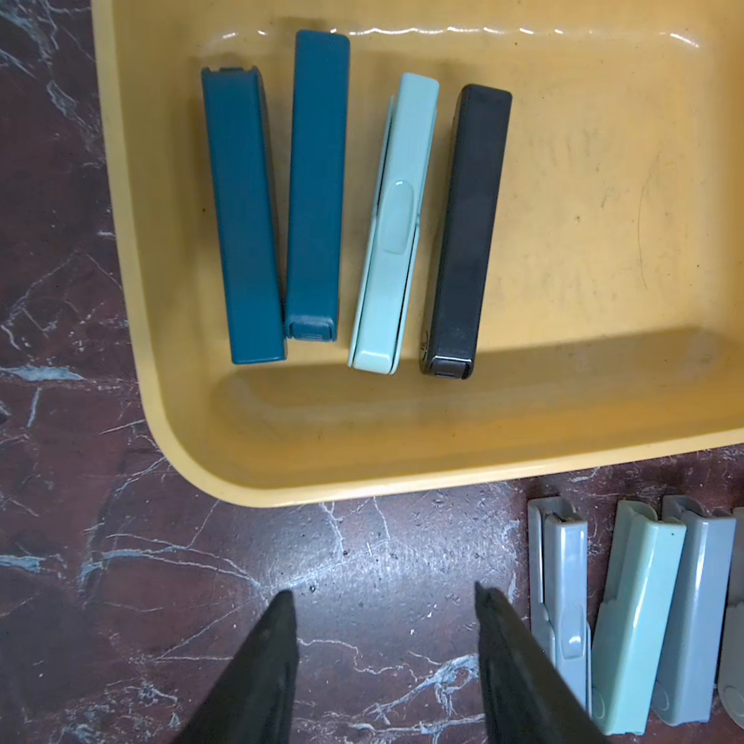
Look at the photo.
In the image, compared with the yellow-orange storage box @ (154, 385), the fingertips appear lower.
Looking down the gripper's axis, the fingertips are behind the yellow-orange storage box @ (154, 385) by 8.9 centimetres.
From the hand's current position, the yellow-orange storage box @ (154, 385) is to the left.
